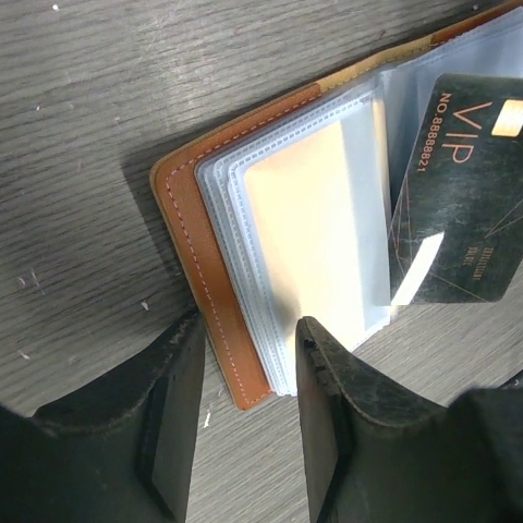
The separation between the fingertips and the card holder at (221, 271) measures two centimetres.
